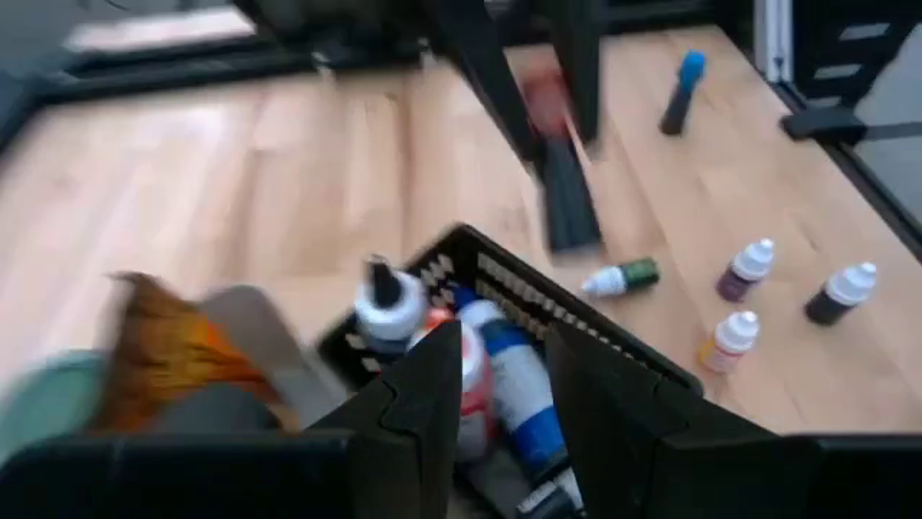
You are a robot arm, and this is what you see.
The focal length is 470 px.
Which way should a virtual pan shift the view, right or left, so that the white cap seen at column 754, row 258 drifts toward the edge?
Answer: left
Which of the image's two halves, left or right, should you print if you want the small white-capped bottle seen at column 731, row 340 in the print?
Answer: right
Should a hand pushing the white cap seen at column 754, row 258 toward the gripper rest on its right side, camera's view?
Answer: yes
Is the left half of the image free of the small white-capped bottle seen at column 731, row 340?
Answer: yes
